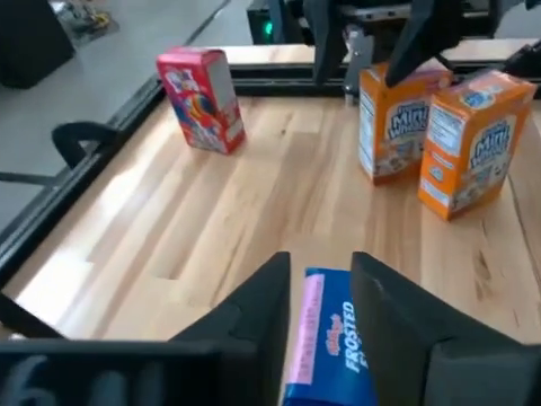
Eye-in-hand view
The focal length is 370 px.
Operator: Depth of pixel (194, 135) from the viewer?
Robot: Approx. 494 mm.
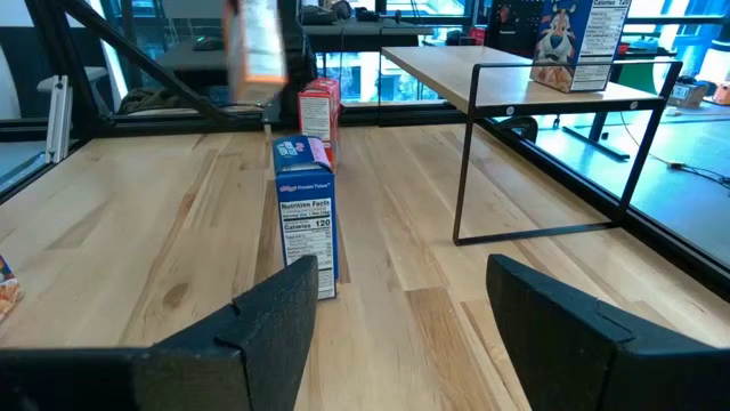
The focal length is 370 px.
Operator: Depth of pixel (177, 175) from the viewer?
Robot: Approx. 532 mm.
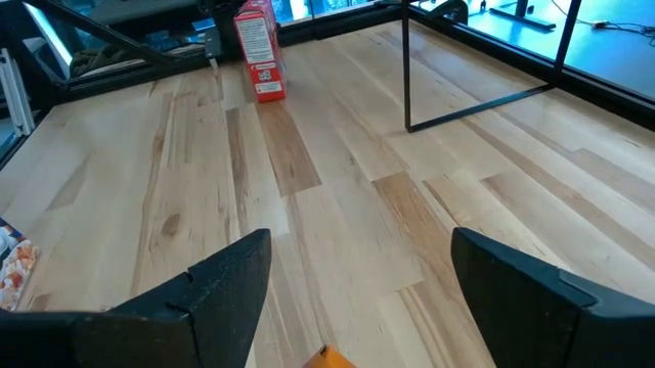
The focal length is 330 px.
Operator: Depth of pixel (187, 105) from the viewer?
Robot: Approx. 535 mm.
